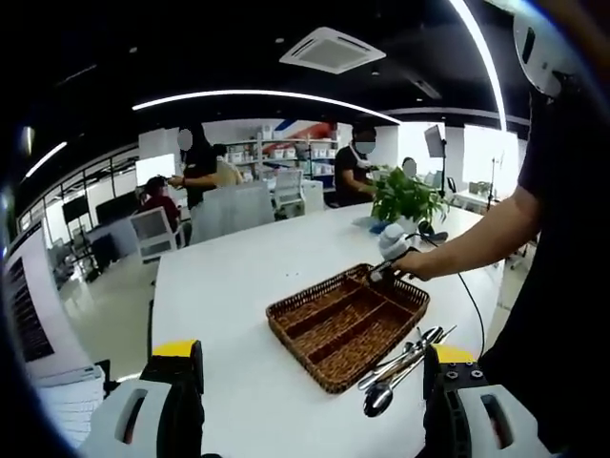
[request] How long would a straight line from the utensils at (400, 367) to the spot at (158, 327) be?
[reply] It's about 62.1 cm.
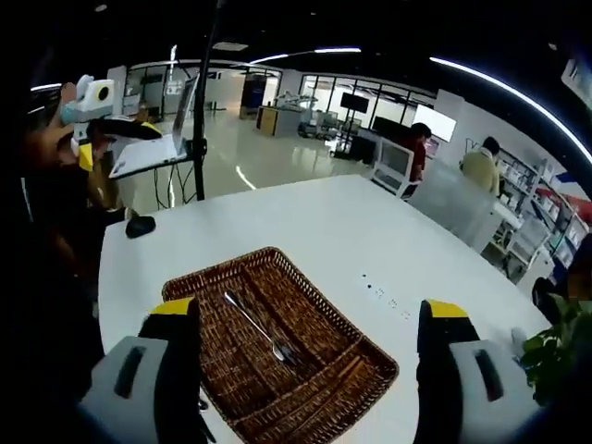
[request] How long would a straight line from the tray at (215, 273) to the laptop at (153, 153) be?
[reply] It's about 48.7 cm.
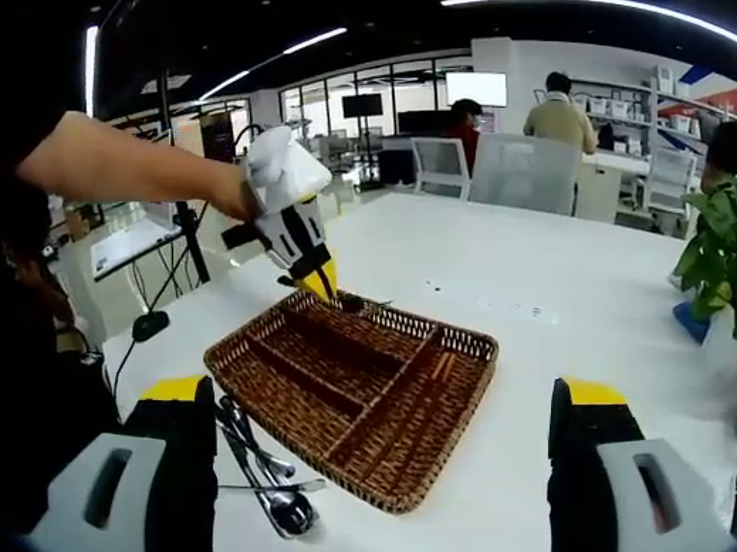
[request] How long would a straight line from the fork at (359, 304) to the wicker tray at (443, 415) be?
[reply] It's about 23.6 cm.
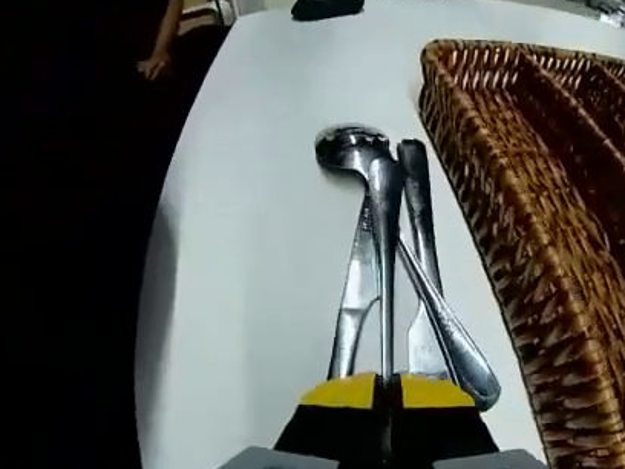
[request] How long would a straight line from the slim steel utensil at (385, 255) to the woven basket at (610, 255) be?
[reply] It's about 13.5 cm.
